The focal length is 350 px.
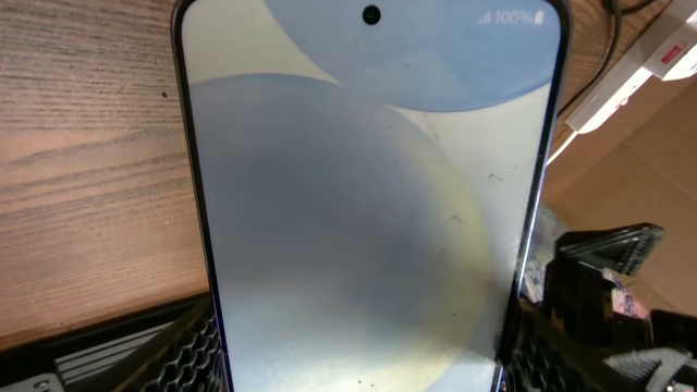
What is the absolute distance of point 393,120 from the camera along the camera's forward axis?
0.07m

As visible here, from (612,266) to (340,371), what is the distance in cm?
34.4

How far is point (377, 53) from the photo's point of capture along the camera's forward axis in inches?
2.66

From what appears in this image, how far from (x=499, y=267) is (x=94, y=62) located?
167mm

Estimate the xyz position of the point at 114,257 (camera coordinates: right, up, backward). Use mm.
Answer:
(-160, -42, -240)

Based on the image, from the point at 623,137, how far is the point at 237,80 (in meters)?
0.87

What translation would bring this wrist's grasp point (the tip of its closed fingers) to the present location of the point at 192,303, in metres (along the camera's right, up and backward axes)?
(-0.153, -0.070, -0.248)

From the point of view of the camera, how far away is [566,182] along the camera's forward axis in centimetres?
77.8

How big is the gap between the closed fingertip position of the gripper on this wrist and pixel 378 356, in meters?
0.01

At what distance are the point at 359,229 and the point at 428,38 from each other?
4.2cm

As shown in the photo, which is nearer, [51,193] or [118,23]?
[118,23]

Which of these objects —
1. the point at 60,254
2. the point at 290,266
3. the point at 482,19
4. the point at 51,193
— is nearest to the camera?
the point at 482,19

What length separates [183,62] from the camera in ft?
0.23

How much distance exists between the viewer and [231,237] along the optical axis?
0.08 metres

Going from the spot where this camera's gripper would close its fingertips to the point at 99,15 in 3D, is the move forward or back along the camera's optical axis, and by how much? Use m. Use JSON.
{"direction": "forward", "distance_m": 0.036}

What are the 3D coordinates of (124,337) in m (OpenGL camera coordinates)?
(-0.198, -0.123, -0.308)

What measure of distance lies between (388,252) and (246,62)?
2.00 inches

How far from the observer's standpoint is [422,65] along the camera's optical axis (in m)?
0.07

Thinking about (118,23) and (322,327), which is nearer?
(322,327)

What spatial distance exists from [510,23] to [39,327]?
13.74 inches

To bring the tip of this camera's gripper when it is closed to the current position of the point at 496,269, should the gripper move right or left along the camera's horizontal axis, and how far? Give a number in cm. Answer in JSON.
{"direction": "right", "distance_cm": 3.6}

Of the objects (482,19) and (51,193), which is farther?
(51,193)

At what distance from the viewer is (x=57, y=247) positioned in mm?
208

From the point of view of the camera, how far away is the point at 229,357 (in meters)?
0.09

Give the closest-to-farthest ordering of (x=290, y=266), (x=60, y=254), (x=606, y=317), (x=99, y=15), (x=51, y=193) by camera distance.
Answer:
(x=290, y=266) < (x=99, y=15) < (x=51, y=193) < (x=60, y=254) < (x=606, y=317)

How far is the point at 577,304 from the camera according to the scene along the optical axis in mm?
319

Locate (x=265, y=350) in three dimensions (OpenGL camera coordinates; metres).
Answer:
(-0.022, -0.041, -0.093)
